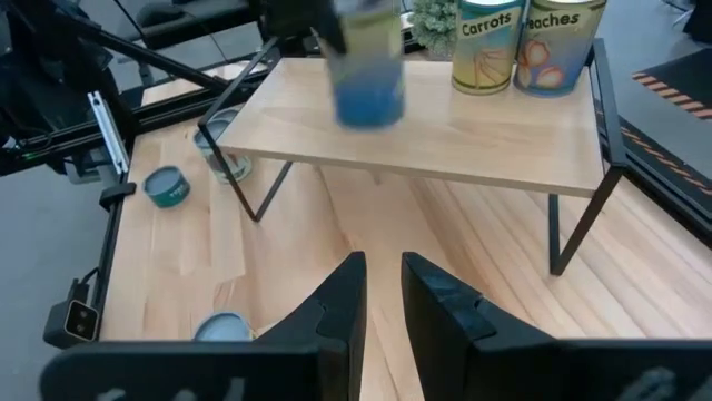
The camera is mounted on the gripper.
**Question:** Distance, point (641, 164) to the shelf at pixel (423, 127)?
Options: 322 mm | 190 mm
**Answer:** 322 mm

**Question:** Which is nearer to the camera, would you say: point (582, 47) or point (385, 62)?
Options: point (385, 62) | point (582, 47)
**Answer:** point (385, 62)

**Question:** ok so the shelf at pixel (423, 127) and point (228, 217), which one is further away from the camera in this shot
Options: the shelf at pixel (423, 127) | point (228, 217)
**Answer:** point (228, 217)

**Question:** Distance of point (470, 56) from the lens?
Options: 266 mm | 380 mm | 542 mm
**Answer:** 380 mm

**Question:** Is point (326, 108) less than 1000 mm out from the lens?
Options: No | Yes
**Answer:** Yes

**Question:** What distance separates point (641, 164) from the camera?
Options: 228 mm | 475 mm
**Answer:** 475 mm

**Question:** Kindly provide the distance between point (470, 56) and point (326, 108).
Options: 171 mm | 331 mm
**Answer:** 171 mm

